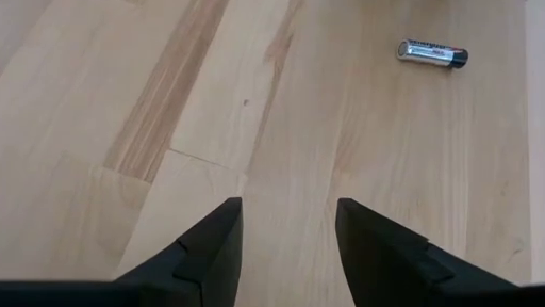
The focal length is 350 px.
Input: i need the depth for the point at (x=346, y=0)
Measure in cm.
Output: approx. 25.5 centimeters
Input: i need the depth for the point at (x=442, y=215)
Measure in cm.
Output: approx. 21.8 centimeters
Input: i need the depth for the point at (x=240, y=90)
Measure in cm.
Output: approx. 21.0 centimeters
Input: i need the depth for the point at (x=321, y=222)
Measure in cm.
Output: approx. 19.7 centimeters
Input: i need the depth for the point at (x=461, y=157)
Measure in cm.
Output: approx. 23.6 centimeters
